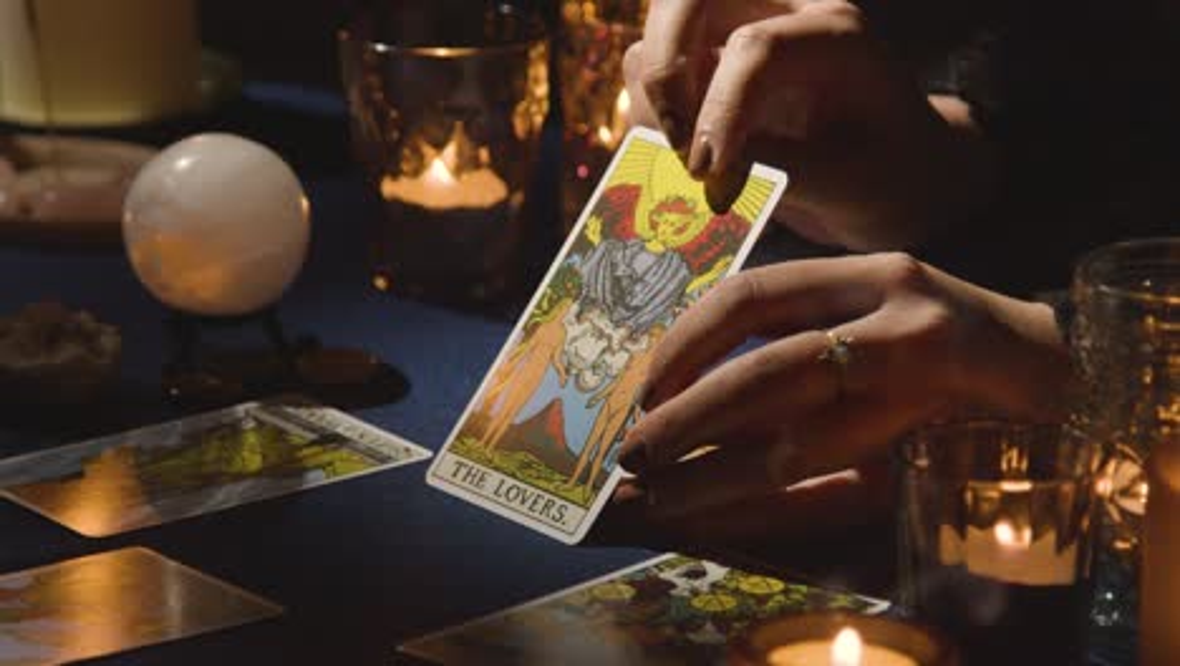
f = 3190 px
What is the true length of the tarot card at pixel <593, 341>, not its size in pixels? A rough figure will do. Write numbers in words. Eleven centimetres.
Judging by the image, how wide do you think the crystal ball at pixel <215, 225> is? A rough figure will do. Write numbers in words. Six centimetres.
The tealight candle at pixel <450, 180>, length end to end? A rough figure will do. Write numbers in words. Four centimetres.
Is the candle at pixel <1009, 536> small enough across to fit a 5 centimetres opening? Yes.
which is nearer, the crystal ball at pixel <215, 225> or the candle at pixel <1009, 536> The candle.
